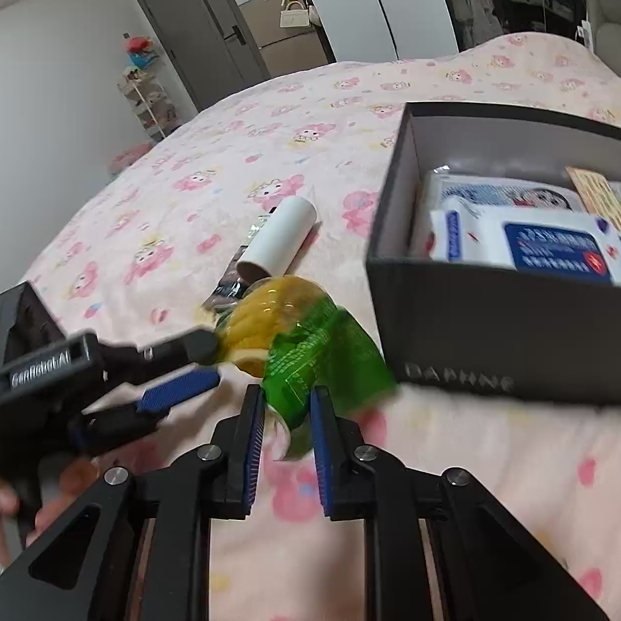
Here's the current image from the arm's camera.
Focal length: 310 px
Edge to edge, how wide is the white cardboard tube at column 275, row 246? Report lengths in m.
0.041m
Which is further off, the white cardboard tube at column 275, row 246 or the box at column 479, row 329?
the white cardboard tube
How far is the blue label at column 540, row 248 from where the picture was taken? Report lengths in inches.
5.1in
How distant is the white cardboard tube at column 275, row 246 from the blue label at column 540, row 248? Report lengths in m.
0.211m
